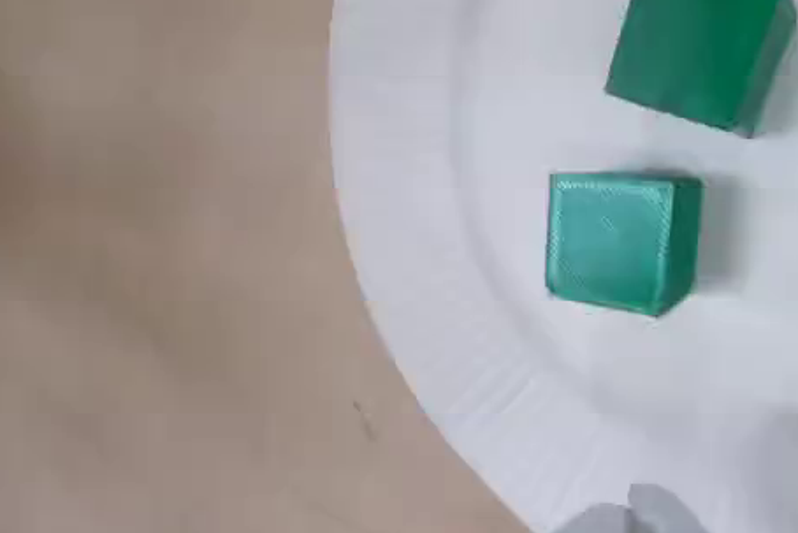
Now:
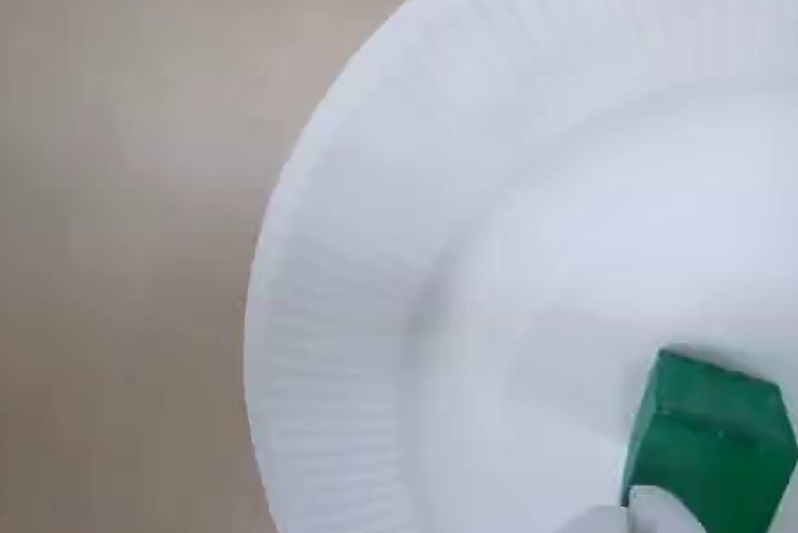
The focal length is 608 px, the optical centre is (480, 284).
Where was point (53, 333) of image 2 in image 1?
[178, 62]
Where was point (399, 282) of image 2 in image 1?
out of view
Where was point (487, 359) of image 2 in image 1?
[518, 29]
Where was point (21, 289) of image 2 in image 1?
[162, 25]
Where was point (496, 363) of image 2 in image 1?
[526, 32]
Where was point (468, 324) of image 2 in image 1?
out of view
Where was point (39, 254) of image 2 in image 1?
out of view
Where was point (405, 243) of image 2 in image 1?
out of view
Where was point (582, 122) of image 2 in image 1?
out of view
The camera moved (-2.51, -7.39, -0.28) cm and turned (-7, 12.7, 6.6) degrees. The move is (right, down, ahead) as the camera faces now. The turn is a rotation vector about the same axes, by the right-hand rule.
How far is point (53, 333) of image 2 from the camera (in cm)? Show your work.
In image 1: (178, 62)
Lens distortion: small
Corrected for the turn = (178, 62) rotated by (7, -12.7, -6.6) degrees = (-75, -18)
Disparity in y = -18 - 333 = -351 px
Pixels from centre = -18 - 284 = -302 px
Depth = (focal length × move down - pixels from centre × move ahead) / disparity = (608 × (-7.39) - (-302) × (-0.28)) / (-351) = (-4493.12 - 84.56) / (-351) = -4577.68 / (-351) = 13.0 cm
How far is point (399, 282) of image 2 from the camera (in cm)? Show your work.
In image 1: out of view, so can't triangulate
Depth by eye ≈ 10.5 cm
